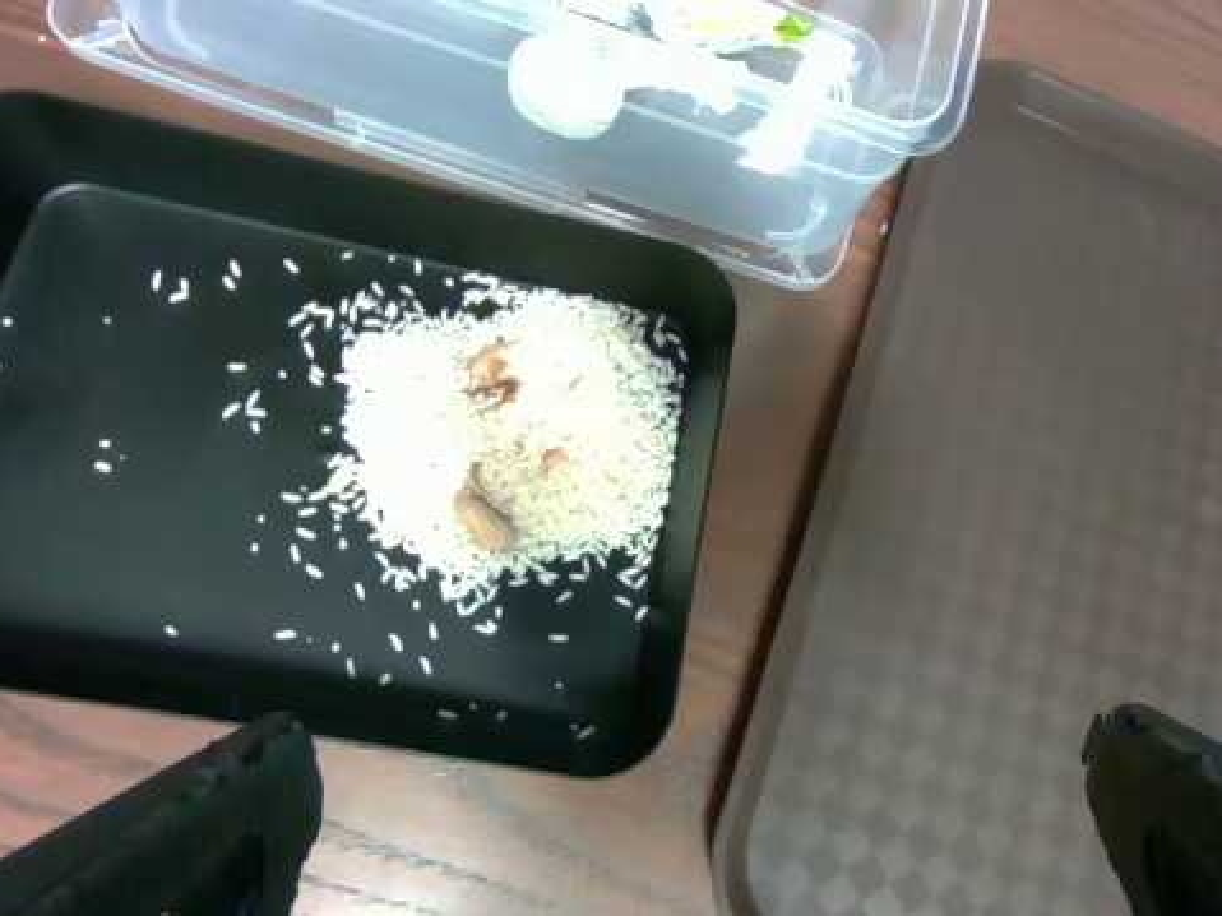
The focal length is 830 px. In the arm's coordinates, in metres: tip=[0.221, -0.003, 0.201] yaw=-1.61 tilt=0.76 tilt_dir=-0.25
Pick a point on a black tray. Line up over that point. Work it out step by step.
Black tray: at (47, 560)
Going straight down, the gripper lands at: (571, 716)
Offset right in the image: about -0.178 m
Offset up in the image: about 0.047 m
Image right, in the arm's axes = (cos(yaw), sin(yaw)) = (cos(-1.61), sin(-1.61)) = (-0.039, -0.999)
Image up, in the arm's axes = (-sin(yaw), cos(yaw)) = (0.999, -0.039)
Move = offset right * image right + offset up * image up = -0.178 * (-0.039, -0.999) + 0.047 * (0.999, -0.039) = (0.054, 0.176) m
Target = tip + move = (0.221, -0.003) + (0.054, 0.176) = (0.275, 0.173) m
Length of the move = sqrt(0.054^2 + 0.176^2) = 0.184 m
Lined up already (within 0.02 m)? 0.184 >= 0.02, so no
